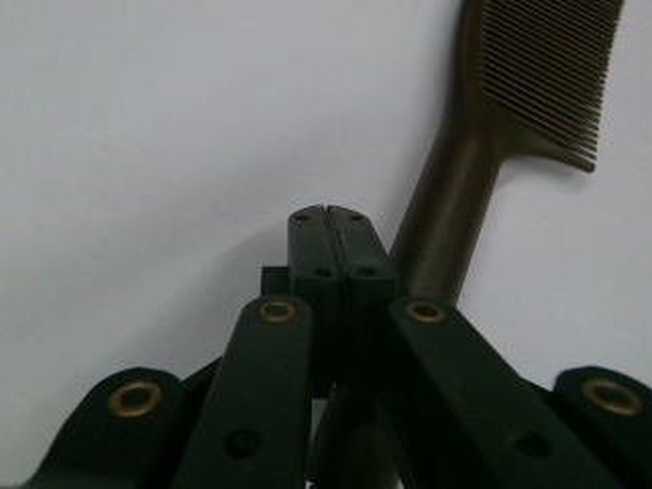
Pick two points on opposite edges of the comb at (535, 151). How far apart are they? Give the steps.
Physical size ≈ 4.6 cm
Endpoints: (442, 125), (593, 168)
Size in the image = √((593 - 442)² + (168 - 125)²) = 157 px
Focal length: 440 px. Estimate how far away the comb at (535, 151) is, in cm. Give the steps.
Distance from the camera = focal length · physical size / size in the image = 440 · 4.6 / 157 = 12.9 cm
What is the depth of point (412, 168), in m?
0.124
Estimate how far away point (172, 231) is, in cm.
11.3
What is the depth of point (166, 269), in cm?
11.0
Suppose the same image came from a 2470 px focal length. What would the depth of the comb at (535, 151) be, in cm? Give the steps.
Distance from the camera = focal length · physical size / size in the image = 2470 · 4.6 / 157 = 72.4 cm
